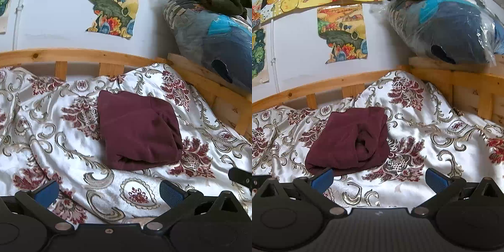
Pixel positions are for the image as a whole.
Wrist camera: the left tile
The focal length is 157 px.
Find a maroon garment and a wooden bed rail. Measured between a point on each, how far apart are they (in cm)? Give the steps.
Maroon garment: at (139, 129), depth ~ 35.0 cm
Wooden bed rail: at (66, 55), depth ~ 52.8 cm
Offset across the image ~ 39.5 cm
Depth offset = 52.8 - 35.0 = 17.8 cm
Total distance = sqrt(offset across the image**2 + depth offset**2) = sqrt(39.5**2 + 17.8**2) = 43.3 cm
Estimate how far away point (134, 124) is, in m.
0.36
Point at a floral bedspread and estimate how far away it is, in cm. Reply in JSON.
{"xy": [3, 129], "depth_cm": 32.8}
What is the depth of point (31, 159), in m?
0.30
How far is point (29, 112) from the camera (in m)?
0.41
